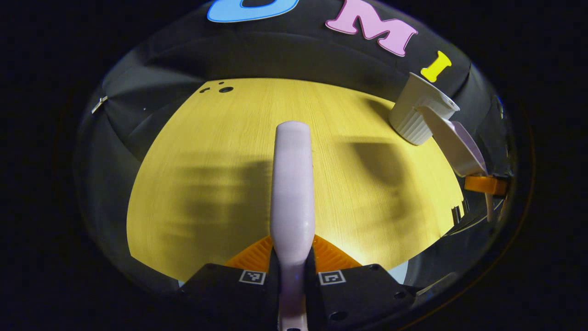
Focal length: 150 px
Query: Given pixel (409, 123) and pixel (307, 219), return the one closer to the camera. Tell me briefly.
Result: Pixel (307, 219) is nearer.
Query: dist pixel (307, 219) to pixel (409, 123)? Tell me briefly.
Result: The distance is about 0.464 m.
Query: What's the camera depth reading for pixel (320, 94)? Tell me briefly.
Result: Approximately 0.431 m.
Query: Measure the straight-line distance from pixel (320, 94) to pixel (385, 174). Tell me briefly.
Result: Somewhere around 0.348 m.
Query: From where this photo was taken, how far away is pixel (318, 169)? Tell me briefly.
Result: Close to 0.267 m.
